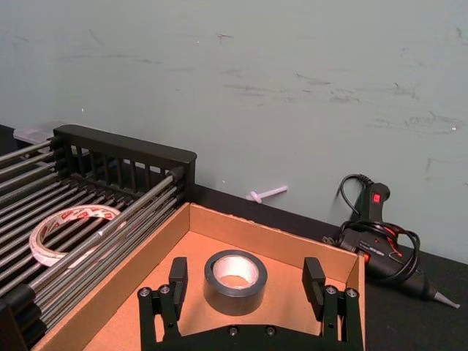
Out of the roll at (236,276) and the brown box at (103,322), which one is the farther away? the roll
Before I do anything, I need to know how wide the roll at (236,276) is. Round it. around 5 cm
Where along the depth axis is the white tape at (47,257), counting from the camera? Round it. around 27 cm
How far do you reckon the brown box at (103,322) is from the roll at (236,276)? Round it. around 13 cm
